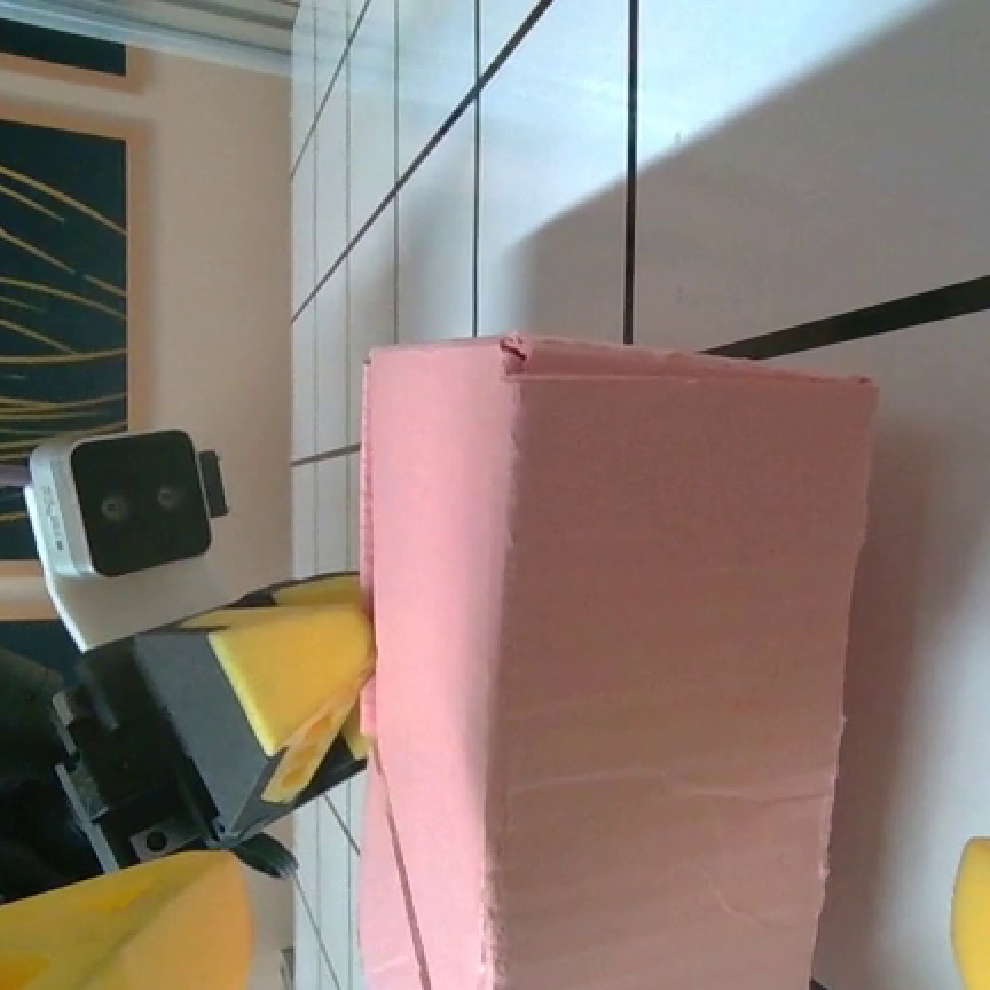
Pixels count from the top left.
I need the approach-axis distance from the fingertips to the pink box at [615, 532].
0.7 inches

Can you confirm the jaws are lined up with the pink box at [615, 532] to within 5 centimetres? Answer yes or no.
Yes

